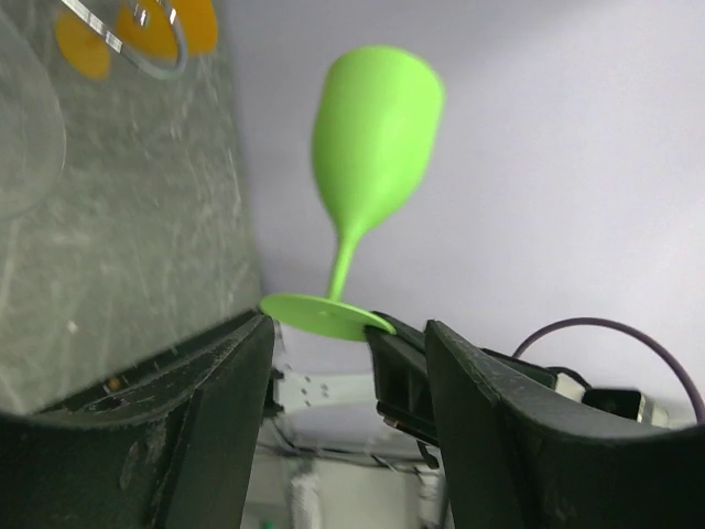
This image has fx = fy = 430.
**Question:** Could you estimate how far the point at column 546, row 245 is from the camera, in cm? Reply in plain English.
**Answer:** Its depth is about 78.0 centimetres.

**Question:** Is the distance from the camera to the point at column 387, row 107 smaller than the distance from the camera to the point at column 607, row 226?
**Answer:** Yes

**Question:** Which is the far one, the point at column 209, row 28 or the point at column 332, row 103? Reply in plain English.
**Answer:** Probably the point at column 209, row 28.

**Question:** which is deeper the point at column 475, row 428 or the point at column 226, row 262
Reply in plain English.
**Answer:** I think the point at column 226, row 262.

